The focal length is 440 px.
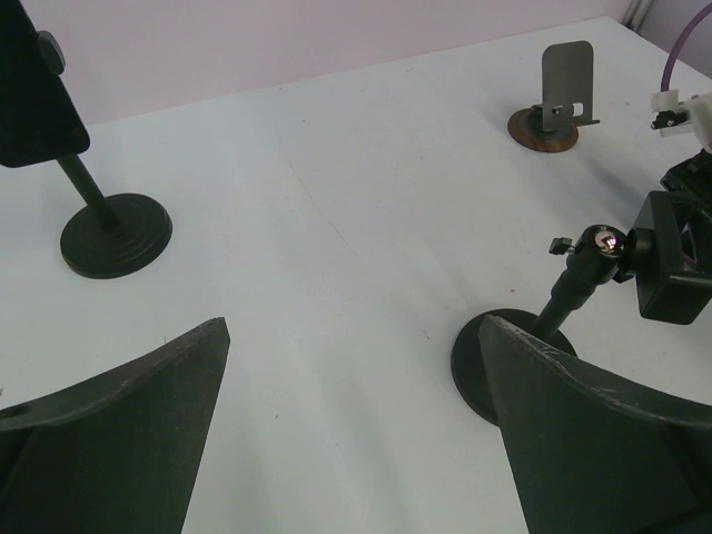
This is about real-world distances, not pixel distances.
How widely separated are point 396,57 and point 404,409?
569 millimetres

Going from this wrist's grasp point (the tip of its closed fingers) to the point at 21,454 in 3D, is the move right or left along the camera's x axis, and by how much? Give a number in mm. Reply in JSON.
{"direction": "left", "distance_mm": 45}

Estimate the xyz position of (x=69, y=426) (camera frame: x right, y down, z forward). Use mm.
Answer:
(-47, 25, 70)

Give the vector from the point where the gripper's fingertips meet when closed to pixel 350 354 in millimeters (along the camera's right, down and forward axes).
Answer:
(-6, 58, 245)

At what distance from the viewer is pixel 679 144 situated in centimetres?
57.8

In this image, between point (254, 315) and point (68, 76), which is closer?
point (254, 315)

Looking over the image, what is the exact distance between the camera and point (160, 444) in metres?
0.100

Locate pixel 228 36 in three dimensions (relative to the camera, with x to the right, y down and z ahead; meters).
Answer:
(-0.175, -0.313, 0.576)

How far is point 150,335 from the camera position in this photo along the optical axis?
403 millimetres

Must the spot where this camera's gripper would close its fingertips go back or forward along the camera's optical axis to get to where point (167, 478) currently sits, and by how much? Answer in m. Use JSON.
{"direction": "back", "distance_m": 0.046}

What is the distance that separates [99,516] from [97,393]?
22 mm

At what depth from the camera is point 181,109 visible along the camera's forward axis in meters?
0.616

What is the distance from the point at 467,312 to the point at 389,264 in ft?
0.306

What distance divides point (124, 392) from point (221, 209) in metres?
0.439

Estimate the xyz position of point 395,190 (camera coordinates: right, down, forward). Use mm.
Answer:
(43, -96, 521)

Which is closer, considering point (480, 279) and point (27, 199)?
point (480, 279)

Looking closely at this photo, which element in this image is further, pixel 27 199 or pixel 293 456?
pixel 27 199

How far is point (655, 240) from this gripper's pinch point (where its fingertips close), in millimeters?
181

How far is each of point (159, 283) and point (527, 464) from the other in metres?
0.412

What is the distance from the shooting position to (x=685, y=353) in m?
0.397

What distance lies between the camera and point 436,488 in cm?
32.9

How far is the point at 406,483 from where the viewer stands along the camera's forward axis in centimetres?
33.2

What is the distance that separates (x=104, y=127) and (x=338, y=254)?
15.55 inches

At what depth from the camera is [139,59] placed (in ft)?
1.822

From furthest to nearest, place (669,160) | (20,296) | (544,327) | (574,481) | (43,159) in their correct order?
(669,160) → (20,296) → (43,159) → (544,327) → (574,481)

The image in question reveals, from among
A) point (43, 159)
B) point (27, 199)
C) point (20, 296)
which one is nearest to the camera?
point (43, 159)

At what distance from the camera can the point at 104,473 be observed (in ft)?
0.258
